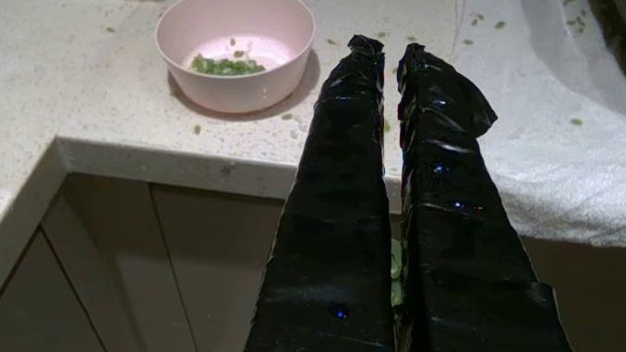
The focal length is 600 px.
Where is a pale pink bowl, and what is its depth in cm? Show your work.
Position in the image: (254, 16)
Opposite edges: (158, 48), (310, 48)
Span in pixels = 310 − 158 = 152 px
Actual span ≈ 11.7 cm
Distance = focal length × actual span / span in pixels = 600 × 11.7 / 152 = 46.2 cm
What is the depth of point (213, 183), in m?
0.445
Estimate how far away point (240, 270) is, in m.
0.559
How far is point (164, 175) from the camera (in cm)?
44.5
